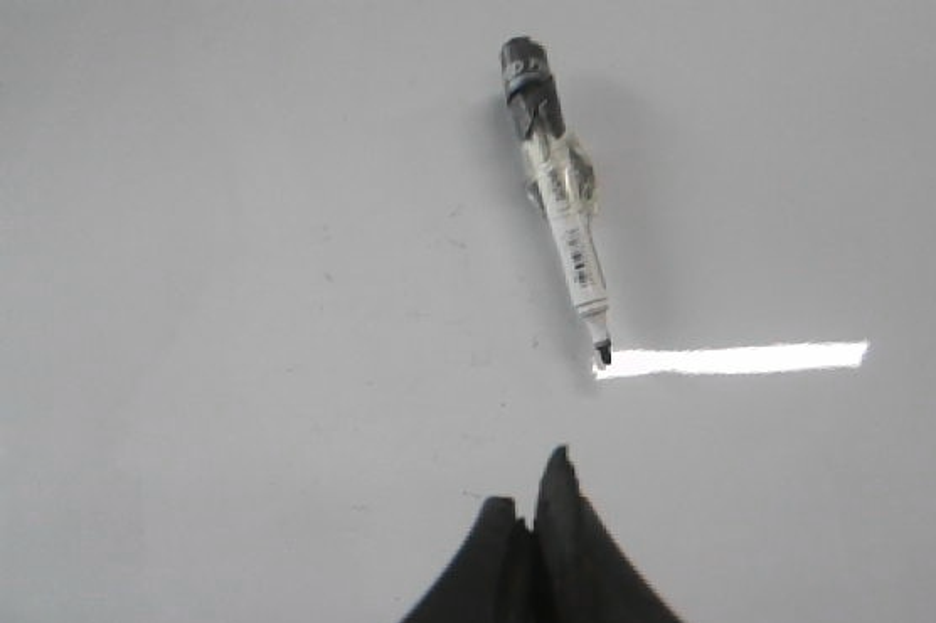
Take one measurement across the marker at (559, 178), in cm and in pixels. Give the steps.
True size ≈ 13.5 cm
Opposite edges: (527, 38), (603, 366)
Size in the image = √((603 - 527)² + (366 - 38)²) = 337 px
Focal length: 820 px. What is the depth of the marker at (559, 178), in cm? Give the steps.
Distance from the camera = focal length · true size / size in the image = 820 · 13.5 / 337 = 32.8 cm
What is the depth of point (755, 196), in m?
0.35
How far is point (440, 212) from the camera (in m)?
0.35
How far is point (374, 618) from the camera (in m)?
0.34
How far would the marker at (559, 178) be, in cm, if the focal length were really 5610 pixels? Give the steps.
Distance from the camera = focal length · true size / size in the image = 5610 · 13.5 / 337 = 224.7 cm
